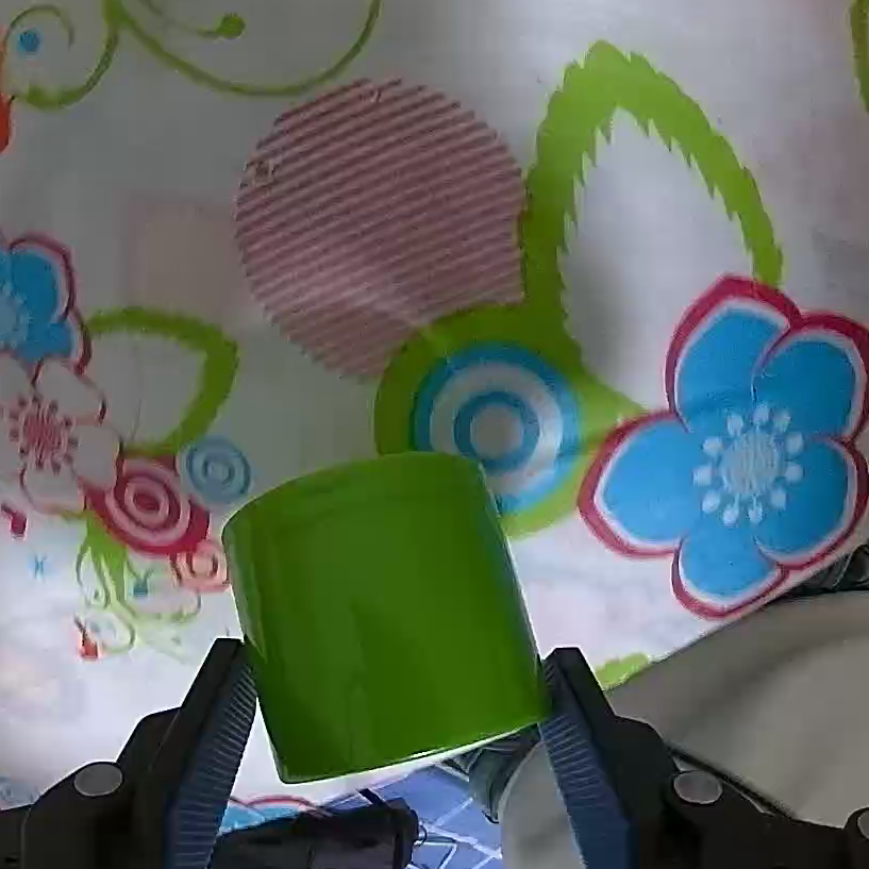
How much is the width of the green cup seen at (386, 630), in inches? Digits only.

1.8

